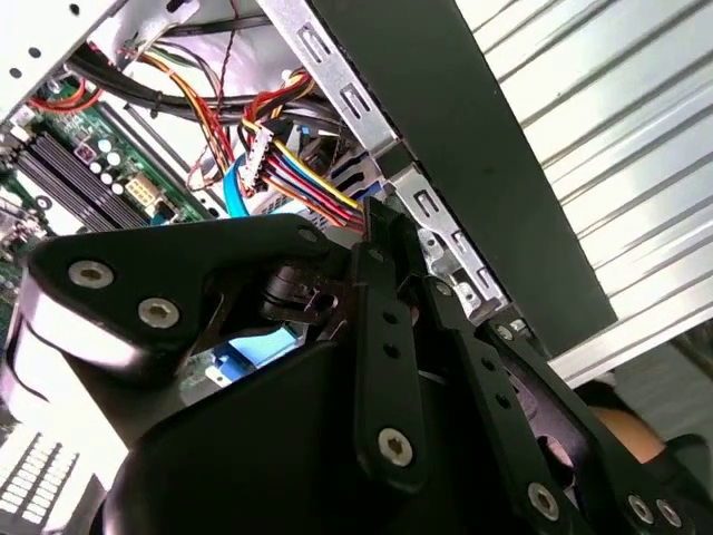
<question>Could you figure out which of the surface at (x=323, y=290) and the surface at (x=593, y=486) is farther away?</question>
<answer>surface at (x=323, y=290)</answer>
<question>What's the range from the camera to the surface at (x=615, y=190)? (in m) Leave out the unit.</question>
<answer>0.365</answer>
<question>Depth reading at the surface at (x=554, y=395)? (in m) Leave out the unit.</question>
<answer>0.106</answer>
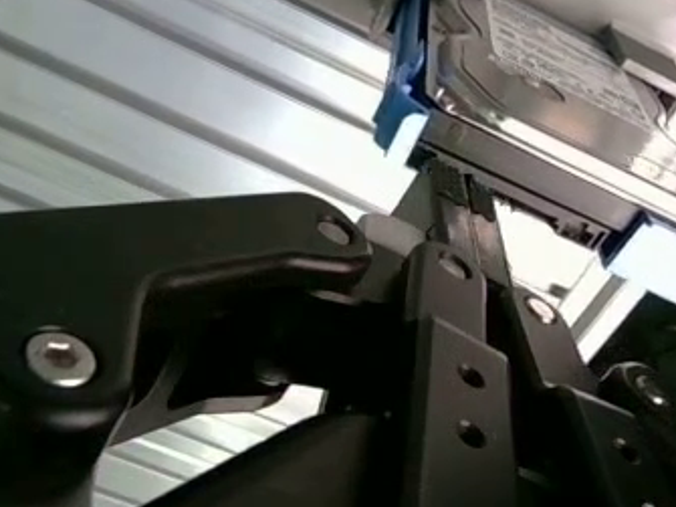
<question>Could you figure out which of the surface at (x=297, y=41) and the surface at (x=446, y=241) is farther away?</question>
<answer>surface at (x=297, y=41)</answer>
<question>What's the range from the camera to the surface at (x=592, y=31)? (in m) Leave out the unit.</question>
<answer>0.334</answer>
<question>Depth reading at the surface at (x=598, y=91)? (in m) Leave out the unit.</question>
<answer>0.263</answer>
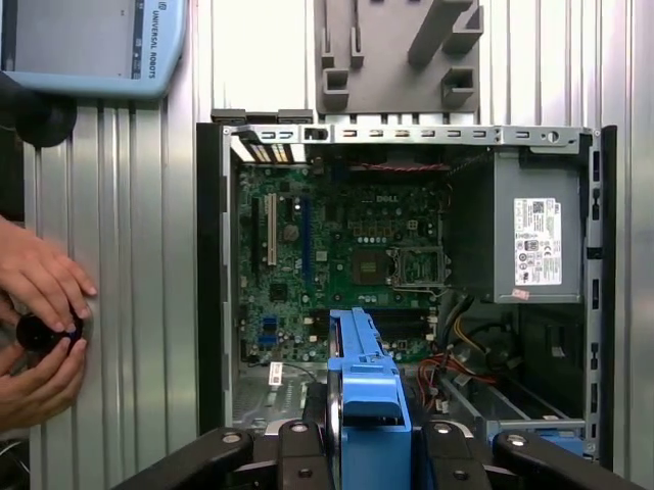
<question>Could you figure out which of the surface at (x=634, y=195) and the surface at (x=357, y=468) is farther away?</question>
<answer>surface at (x=634, y=195)</answer>
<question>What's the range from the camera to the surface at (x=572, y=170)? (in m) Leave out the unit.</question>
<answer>0.357</answer>
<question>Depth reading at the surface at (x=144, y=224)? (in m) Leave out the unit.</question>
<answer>0.510</answer>
